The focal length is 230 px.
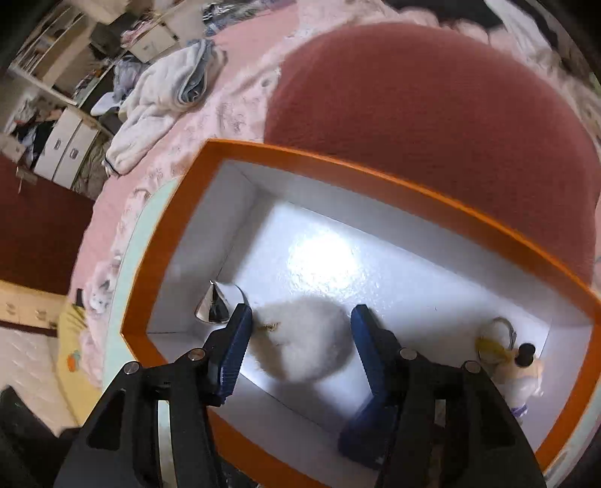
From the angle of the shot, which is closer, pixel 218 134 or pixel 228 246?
pixel 228 246

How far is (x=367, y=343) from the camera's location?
87 millimetres

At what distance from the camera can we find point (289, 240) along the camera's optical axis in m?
0.136

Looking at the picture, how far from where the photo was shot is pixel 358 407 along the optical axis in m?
0.099

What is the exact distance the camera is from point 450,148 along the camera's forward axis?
0.267 ft

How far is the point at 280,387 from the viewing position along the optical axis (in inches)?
4.49

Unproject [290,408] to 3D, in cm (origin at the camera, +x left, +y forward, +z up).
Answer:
(0.5, 11.1, -9.0)

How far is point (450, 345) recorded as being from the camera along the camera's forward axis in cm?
9.1

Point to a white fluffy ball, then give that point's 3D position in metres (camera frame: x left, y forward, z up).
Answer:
[304,341], at (-0.003, 0.115, -0.047)

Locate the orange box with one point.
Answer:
(374, 183)

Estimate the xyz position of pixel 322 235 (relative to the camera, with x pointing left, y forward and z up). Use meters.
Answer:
(-0.013, 0.129, 0.009)

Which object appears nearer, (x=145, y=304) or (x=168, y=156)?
(x=145, y=304)

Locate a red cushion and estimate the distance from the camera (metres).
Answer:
(431,104), 0.081 metres

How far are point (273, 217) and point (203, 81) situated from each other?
669 millimetres

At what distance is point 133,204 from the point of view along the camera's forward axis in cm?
40.2

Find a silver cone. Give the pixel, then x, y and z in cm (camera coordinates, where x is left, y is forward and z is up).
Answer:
(216, 305), at (5.0, 13.1, -3.2)

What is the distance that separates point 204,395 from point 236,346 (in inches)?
1.11

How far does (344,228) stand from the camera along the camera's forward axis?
124mm

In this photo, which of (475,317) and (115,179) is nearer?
(475,317)

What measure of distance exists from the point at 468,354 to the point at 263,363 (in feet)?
0.367

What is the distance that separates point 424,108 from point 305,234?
0.095 meters
